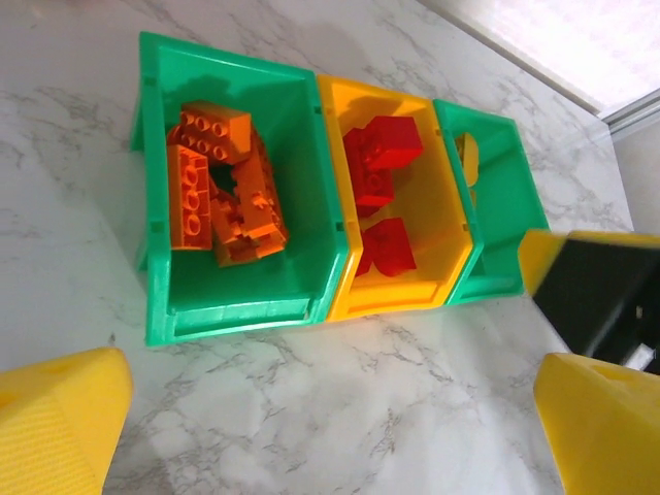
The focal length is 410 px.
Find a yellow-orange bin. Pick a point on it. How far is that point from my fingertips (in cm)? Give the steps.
Where the fingertips would meet: at (332, 371), depth ≈ 9.5 cm
Yellow-orange bin: at (427, 201), depth ≈ 35.5 cm
Ahead = object depth − fingertip depth = 35.5 − 9.5 = 26.0 cm
Right of the fingertips ≈ 8.6 cm
Down from the fingertips ≈ -6.9 cm
Distance = √(ahead² + right² + down²) = √(26.0² + 8.6² + (-6.9)²) = 28.2 cm
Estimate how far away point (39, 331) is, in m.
0.233
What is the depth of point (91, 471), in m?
0.080
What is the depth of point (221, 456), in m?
0.261
